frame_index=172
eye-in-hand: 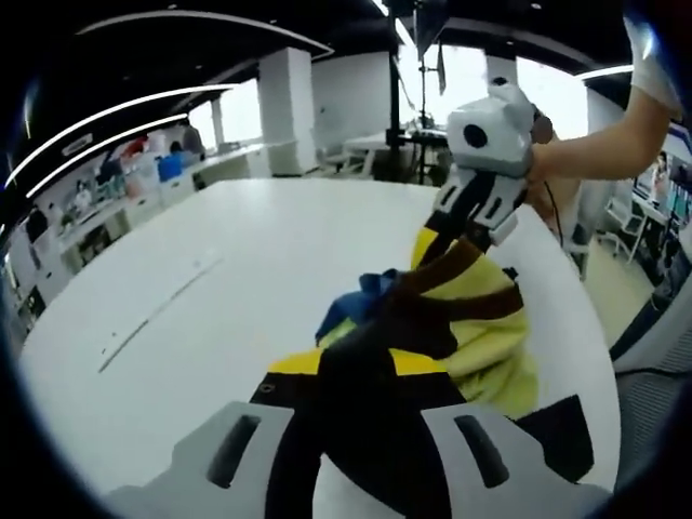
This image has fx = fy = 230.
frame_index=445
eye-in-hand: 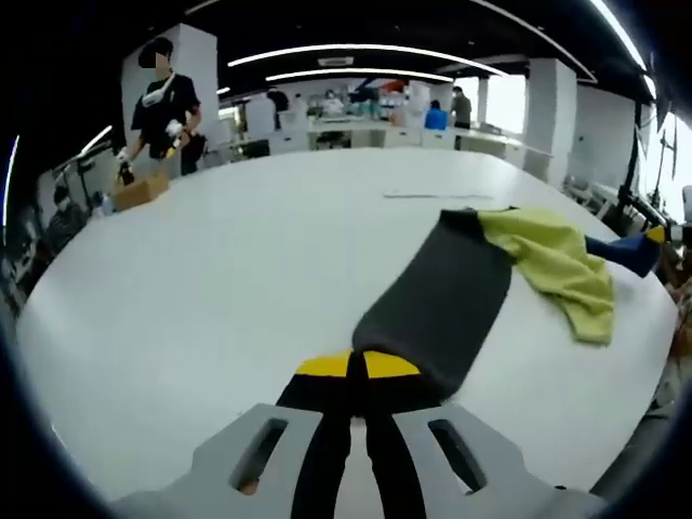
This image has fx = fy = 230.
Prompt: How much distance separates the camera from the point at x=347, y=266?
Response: Its depth is about 28.5 cm.

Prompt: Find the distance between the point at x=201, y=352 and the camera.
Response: Roughly 17.8 cm.

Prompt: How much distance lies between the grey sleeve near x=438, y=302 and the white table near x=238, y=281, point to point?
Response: roughly 23.7 cm

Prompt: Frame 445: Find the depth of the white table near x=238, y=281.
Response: The camera is 26.5 cm from the white table near x=238, y=281.

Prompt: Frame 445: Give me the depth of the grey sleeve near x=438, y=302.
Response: Roughly 21.3 cm from the viewpoint.

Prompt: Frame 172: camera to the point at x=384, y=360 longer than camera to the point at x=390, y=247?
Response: No

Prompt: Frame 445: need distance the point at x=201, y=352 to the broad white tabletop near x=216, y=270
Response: roughly 13.5 cm

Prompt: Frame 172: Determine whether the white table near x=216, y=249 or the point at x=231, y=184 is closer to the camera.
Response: That would be the white table near x=216, y=249.

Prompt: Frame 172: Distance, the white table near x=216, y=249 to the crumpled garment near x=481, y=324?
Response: ~40.3 cm

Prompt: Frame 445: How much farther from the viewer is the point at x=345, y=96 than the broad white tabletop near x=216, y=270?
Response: It's 492.9 cm deeper.

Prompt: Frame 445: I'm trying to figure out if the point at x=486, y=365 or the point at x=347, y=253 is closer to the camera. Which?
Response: The point at x=486, y=365 is nearer the lens.

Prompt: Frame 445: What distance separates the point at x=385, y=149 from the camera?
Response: Roughly 94.4 cm from the viewpoint.

